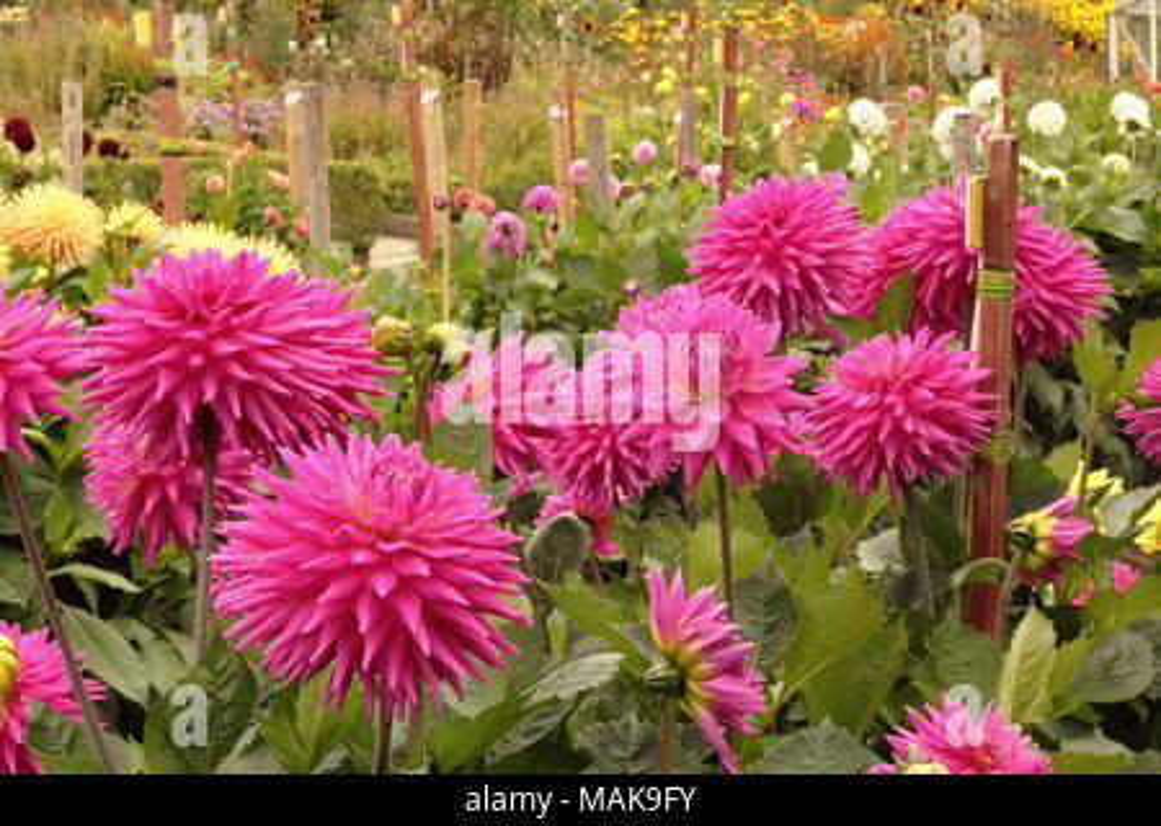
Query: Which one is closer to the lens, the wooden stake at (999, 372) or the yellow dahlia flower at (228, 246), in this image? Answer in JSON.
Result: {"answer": "wooden stake"}
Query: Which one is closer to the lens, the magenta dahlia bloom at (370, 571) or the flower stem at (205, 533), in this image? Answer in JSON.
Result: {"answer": "magenta dahlia bloom"}
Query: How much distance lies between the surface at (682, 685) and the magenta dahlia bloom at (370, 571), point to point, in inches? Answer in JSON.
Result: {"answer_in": 9.9}
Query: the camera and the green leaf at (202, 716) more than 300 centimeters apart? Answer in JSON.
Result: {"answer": false}
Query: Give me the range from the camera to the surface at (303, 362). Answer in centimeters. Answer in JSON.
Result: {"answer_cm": 168.0}
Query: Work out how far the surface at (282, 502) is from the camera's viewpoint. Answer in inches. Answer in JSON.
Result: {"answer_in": 60.6}
